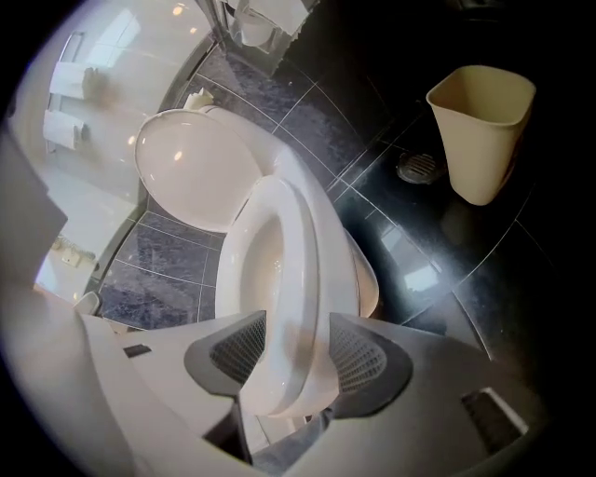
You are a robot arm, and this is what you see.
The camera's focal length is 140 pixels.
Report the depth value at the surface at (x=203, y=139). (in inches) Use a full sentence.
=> The surface at (x=203, y=139) is at a depth of 11.1 in.
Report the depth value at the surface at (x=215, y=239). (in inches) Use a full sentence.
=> The surface at (x=215, y=239) is at a depth of 30.4 in.
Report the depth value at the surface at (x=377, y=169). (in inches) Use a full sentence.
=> The surface at (x=377, y=169) is at a depth of 21.6 in.
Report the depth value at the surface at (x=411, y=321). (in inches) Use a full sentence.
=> The surface at (x=411, y=321) is at a depth of 12.1 in.
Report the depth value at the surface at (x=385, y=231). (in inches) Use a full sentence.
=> The surface at (x=385, y=231) is at a depth of 18.0 in.
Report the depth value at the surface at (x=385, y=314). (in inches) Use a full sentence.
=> The surface at (x=385, y=314) is at a depth of 14.8 in.
